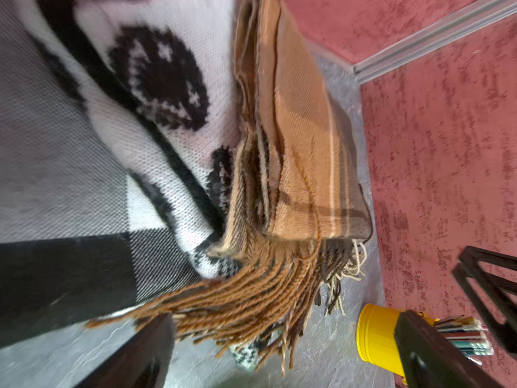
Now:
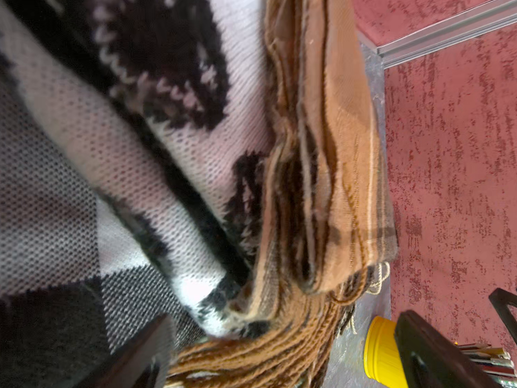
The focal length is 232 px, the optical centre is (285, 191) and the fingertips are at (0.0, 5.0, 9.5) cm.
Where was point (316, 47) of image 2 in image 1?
[267, 74]
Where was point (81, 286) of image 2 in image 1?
[118, 236]
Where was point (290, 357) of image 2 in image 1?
[265, 299]
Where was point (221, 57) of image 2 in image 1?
[202, 87]
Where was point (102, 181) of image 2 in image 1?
[132, 164]
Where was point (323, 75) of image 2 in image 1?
[274, 92]
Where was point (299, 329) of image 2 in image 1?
[267, 270]
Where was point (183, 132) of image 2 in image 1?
[178, 131]
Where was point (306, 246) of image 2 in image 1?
[263, 204]
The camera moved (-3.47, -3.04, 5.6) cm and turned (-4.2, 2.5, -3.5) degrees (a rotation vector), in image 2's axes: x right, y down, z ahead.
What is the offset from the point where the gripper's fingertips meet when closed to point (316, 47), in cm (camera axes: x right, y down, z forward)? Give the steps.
Match in image 1: (267, 74)
Lens distortion: small
With the camera's turn undone = (267, 74) rotated by (4.2, -2.5, 3.5) degrees = (264, 50)
Disparity in x = 264 − 316 = -52 px
Pixels from centre = 264 − 285 = -21 px
Depth = (focal length × move right − pixels from centre × move ahead) / disparity = (232 × (-3.47) − (-21) × 5.6) / (-52) = (-805.04 − (-117.6)) / (-52) = -687.44 / (-52) = 13.2 cm
Right of the camera ≈ 1.7 cm
Down from the camera ≈ -7.7 cm
Offset = (right, down, depth) − fingertips = (1.7, -7.7, 13.2) − (0.0, 5.0, 9.5) = (1.7, -12.7, 3.7) cm
Would the fingertips close on that exact spot? no
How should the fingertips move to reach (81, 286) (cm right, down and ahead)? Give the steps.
Match in image 1: (118, 236)
Lens distortion: small
With the camera's turn undone = (118, 236) rotated by (4.2, -2.5, 3.5) degrees = (102, 209)
Disparity in y = 209 − 286 = -77 px
Pixels from centre = 209 − 191 = 18 px
Depth = (focal length × move down − pixels from centre × move ahead) / disparity = (232 × (-3.04) − 18 × 5.6) / (-77) = (-705.28 − 100.8) / (-77) = -806.08 / (-77) = 10.5 cm
Right of the camera ≈ -9.3 cm
Down from the camera ≈ 4.0 cm
Offset = (right, down, depth) − fingertips = (-9.3, 4.0, 10.5) − (0.0, 5.0, 9.5) = (-9.3, -1.0, 1.0) cm
Would the fingertips close on that exact spot? no
